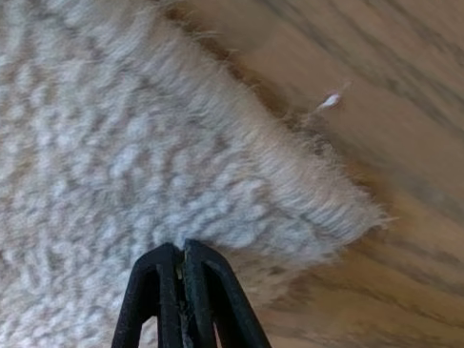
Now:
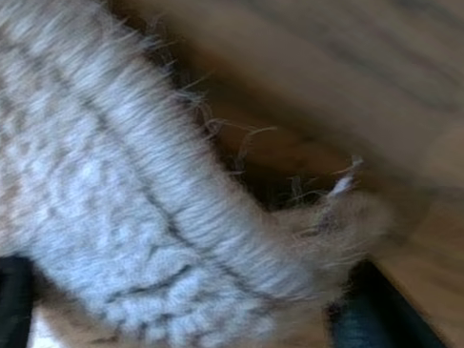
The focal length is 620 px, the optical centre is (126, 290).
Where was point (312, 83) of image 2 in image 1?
[282, 61]
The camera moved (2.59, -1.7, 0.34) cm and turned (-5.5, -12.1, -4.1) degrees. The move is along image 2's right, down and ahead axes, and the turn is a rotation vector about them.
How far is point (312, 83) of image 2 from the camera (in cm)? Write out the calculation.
Match in image 1: (282, 61)
Lens distortion: small
Corrected for the turn = (282, 61) rotated by (5.5, 12.1, 4.1) degrees = (463, -14)
Disparity in x = 463 - 312 = 151 px
Pixels from centre = 463 - 126 = 337 px
Depth = (focal length · move right - pixels from centre · move ahead) / disparity = (620 · 2.59 - 337 · 0.34) / 151 = (1605.8 - 114.58) / 151 = 1491.22 / 151 = 9.9 cm
